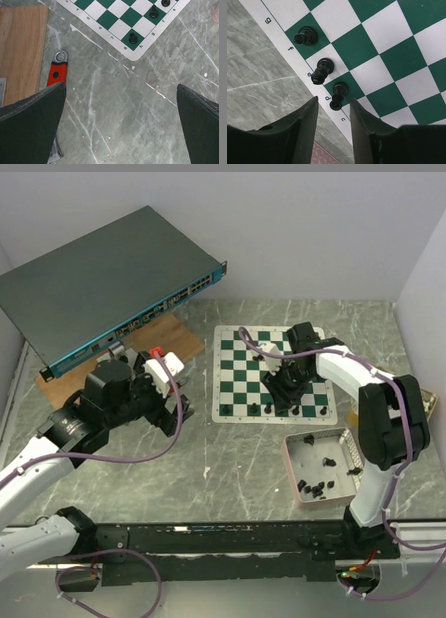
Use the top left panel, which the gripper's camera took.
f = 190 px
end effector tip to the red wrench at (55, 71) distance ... 11.0 inches
